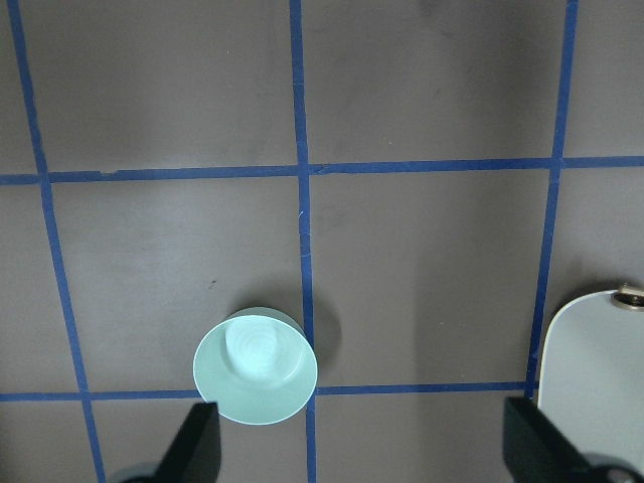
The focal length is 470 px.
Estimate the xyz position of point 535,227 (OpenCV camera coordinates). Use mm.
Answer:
(201, -10, 450)

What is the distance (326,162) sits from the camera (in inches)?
16.99

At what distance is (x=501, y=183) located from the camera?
43.8 centimetres

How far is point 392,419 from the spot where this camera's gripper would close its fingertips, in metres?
0.382

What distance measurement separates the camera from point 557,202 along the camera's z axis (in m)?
0.443

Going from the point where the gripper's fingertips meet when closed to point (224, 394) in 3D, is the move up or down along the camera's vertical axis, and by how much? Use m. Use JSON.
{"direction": "down", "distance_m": 0.099}

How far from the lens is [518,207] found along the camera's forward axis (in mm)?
444

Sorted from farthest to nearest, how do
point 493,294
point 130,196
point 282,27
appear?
point 493,294, point 130,196, point 282,27

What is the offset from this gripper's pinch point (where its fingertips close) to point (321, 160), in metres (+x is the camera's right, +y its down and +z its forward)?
(-0.017, -0.132, 0.271)

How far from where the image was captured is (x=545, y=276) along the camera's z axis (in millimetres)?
464

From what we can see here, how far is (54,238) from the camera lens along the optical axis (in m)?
0.452

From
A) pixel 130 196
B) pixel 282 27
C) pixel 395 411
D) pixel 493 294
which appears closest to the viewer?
pixel 282 27

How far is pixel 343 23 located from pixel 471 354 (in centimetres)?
34.8

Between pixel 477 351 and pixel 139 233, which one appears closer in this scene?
pixel 139 233

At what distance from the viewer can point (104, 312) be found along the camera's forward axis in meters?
0.474

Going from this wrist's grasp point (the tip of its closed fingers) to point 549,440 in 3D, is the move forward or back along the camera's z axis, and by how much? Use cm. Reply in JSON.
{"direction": "back", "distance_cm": 4.2}

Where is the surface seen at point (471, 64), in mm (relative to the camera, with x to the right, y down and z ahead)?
(126, -152, 408)

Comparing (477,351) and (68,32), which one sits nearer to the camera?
(68,32)

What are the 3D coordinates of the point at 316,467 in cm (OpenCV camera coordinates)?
(-1.3, 26.1, 52.8)

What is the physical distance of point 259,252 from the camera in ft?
1.496

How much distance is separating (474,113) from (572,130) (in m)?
0.092

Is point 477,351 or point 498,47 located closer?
point 498,47

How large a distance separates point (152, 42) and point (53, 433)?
431 millimetres

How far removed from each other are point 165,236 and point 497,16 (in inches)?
14.20

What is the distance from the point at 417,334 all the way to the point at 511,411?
0.348 m

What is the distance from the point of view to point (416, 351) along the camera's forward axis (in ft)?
1.600

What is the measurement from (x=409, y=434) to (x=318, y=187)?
11.56 inches
